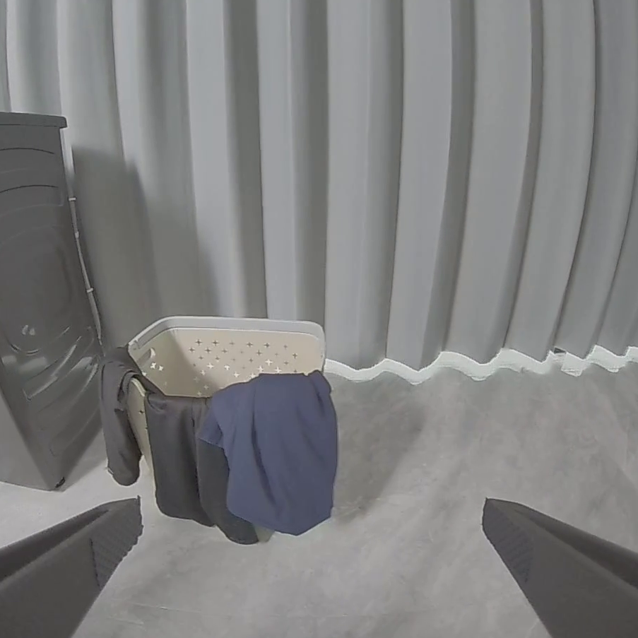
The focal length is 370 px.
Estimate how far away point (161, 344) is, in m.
0.784
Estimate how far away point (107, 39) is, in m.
0.814
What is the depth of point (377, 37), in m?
0.778
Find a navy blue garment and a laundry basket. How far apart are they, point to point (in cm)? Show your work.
Navy blue garment: at (272, 427), depth: about 52.2 cm
Laundry basket: at (187, 355), depth: about 83.4 cm
Gap in the image plane: about 23.6 cm
Depth gap = 83.4 - 52.2 = 31.2 cm
Straight-line distance = sqrt(gap in the image plane^2 + depth gap^2) = sqrt(23.6^2 + 31.2^2) = 39.1 cm
